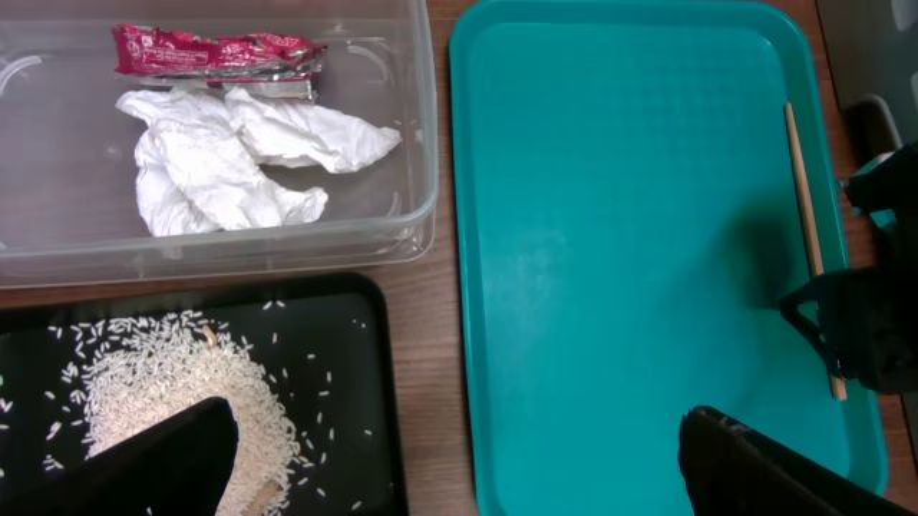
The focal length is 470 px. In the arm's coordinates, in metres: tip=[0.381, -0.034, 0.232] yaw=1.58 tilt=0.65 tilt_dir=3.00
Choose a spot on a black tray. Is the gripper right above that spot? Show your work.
Black tray: pixel (330, 324)
Where the gripper would land: (420, 368)
Gap right in the image ≈ -0.062 m
Gap up in the image ≈ 0.030 m
Image right, in the arm's axes = (cos(yaw), sin(yaw)) = (cos(1.58), sin(1.58)) = (-0.009, 1.000)
Image up, in the arm's axes = (-sin(yaw), cos(yaw)) = (-1.000, -0.009)
Move = gap right × image right + gap up × image up = -0.062 × (-0.009, 1.000) + 0.030 × (-1.000, -0.009) = (-0.029, -0.062) m
New position = tip + move = (0.381, -0.034) + (-0.029, -0.062) = (0.352, -0.096) m
Length of the move = √((-0.029)² + (-0.062)²) = 0.068 m
Lined up (within 0.02 m)? 0.068 ≥ 0.02, so no
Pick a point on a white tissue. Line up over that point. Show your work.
White tissue: pixel (294, 134)
Where the gripper would land: (420, 368)
Gap right in the image ≈ -0.085 m
Gap up in the image ≈ 0.148 m
Image right, in the arm's axes = (cos(yaw), sin(yaw)) = (cos(1.58), sin(1.58)) = (-0.009, 1.000)
Image up, in the arm's axes = (-sin(yaw), cos(yaw)) = (-1.000, -0.009)
Move = gap right × image right + gap up × image up = -0.085 × (-0.009, 1.000) + 0.148 × (-1.000, -0.009) = (-0.147, -0.086) m
New position = tip + move = (0.381, -0.034) + (-0.147, -0.086) = (0.234, -0.120) m
Length of the move = √((-0.147)² + (-0.086)²) = 0.170 m
Lined up to begin with (within 0.02 m)? 0.170 ≥ 0.02, so no
